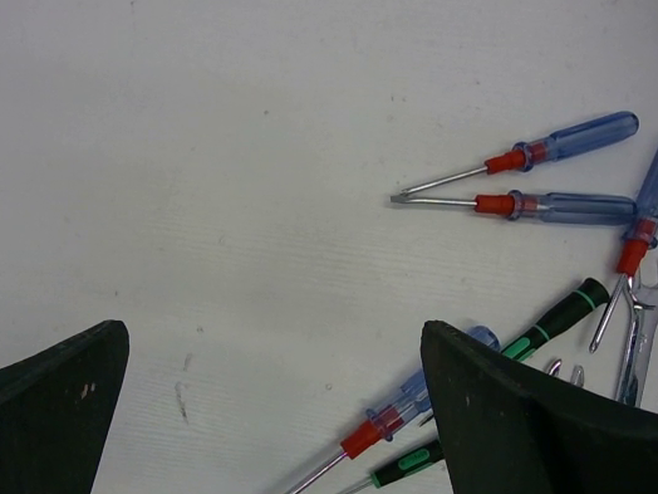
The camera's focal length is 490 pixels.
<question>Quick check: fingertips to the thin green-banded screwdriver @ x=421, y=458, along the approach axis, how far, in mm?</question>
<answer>Roughly 24 millimetres</answer>
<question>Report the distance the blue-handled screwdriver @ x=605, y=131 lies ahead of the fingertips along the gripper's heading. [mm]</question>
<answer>Roughly 193 millimetres</answer>
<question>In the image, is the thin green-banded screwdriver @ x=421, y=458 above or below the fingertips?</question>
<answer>Below</answer>
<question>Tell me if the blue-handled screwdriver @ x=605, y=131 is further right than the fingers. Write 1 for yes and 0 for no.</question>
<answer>1</answer>
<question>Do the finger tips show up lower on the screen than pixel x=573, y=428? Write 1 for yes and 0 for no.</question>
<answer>0</answer>
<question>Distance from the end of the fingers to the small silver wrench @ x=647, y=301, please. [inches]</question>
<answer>Roughly 11.6 inches</answer>
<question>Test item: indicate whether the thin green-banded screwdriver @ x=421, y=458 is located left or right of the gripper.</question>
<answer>Right</answer>
